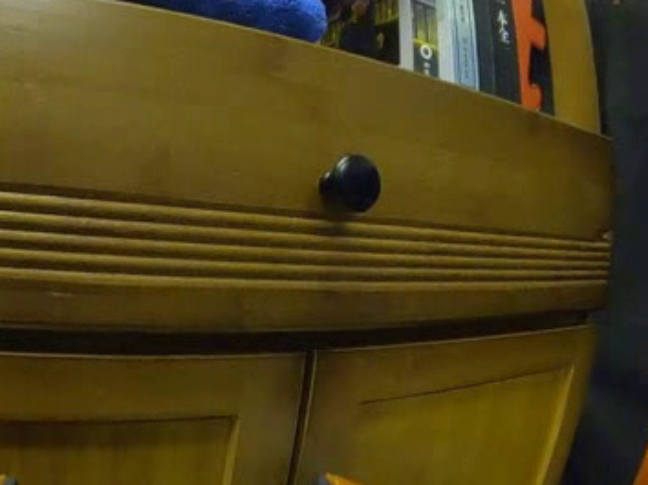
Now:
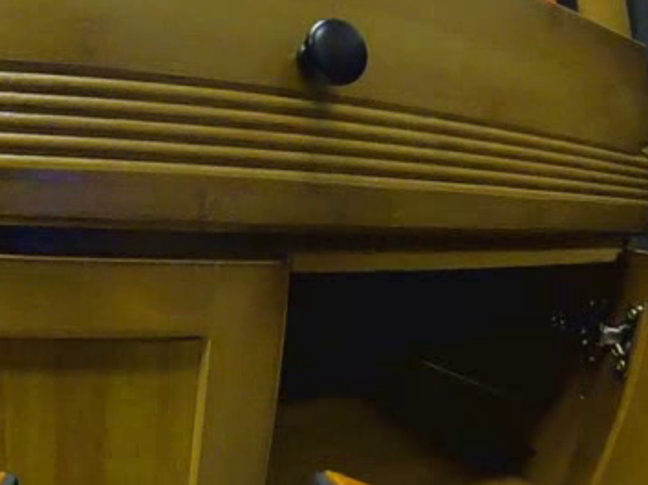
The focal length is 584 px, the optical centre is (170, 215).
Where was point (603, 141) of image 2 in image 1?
[569, 233]
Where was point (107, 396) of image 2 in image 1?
[149, 465]
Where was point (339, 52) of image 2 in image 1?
[358, 184]
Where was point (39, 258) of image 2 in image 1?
[102, 357]
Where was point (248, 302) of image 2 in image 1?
[271, 387]
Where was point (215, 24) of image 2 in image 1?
[253, 155]
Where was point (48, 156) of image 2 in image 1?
[114, 273]
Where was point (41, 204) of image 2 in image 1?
[108, 313]
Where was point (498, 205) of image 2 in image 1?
[477, 298]
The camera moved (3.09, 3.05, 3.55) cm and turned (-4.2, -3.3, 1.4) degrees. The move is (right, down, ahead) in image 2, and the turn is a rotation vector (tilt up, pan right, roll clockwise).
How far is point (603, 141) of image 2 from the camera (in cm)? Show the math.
Match in image 1: (569, 233)
Lens distortion: too large to triangulate
Depth by eye ≈ 26.0 cm
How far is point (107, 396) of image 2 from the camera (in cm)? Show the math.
Match in image 1: (149, 465)
Lens distortion: too large to triangulate
Depth by eye ≈ 20.8 cm
